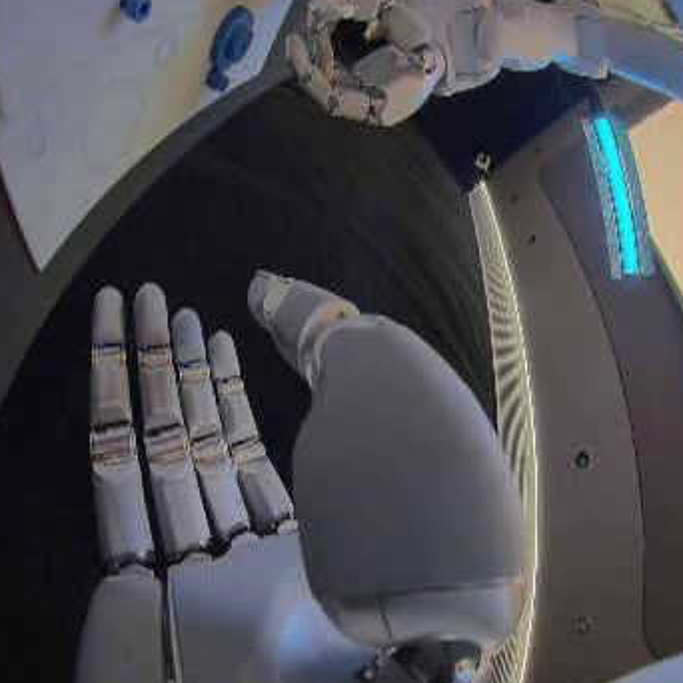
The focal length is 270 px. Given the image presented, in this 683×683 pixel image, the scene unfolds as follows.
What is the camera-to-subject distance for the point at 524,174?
2476 mm

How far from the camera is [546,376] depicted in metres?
1.57

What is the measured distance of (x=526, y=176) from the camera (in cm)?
244.5

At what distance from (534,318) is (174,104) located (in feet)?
7.64

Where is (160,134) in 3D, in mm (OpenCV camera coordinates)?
(-174, -174, 205)

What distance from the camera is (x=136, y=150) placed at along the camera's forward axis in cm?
18.1

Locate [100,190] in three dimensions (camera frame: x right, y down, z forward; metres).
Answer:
(-0.199, -0.111, 0.159)

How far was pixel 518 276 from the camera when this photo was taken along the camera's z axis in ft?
6.93

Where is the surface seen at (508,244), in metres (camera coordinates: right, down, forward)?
(1.634, -0.774, 2.346)

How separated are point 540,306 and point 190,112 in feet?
7.69

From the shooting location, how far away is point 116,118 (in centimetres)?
13.3

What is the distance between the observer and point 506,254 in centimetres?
232.3

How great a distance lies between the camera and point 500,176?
280.6 centimetres

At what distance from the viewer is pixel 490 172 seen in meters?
2.92
